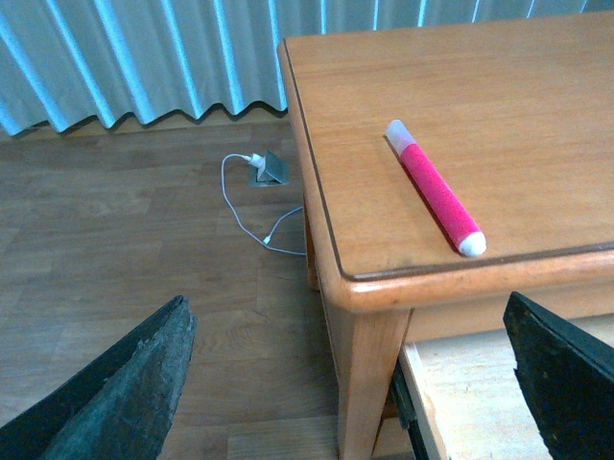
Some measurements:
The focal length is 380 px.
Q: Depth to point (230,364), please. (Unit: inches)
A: 29.0
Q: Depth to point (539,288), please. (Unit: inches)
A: 8.9
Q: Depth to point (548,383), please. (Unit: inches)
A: 3.3
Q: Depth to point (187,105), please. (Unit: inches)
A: 55.2
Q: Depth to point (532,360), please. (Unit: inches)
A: 3.5
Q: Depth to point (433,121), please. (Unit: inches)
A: 13.6
